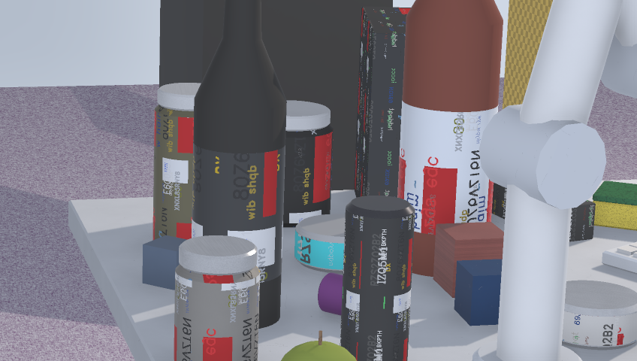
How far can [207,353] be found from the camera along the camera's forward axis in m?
1.346

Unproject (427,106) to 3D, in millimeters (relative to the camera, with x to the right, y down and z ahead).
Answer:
(97, -66, 1592)

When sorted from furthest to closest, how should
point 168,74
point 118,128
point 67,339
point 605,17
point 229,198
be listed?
point 118,128, point 168,74, point 67,339, point 229,198, point 605,17

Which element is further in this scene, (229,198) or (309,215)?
(309,215)

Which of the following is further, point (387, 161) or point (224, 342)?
point (387, 161)

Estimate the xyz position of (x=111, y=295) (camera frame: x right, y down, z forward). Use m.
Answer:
(-0.184, 0.103, 1.580)

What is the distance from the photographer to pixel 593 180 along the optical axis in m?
1.275

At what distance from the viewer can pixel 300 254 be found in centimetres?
163.9

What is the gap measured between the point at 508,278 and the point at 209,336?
23.0cm

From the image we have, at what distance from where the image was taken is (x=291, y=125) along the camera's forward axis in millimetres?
1739

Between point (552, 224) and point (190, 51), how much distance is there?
2.292 meters

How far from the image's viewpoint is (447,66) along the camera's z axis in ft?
5.174

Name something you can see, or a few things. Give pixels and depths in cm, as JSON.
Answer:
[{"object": "jar", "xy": [216, 300], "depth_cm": 133.5}]

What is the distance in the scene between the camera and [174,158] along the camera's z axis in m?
1.636

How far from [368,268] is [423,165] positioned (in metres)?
0.281

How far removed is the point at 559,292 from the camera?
1.297 metres

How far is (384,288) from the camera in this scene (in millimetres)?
1346

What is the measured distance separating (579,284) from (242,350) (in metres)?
0.319
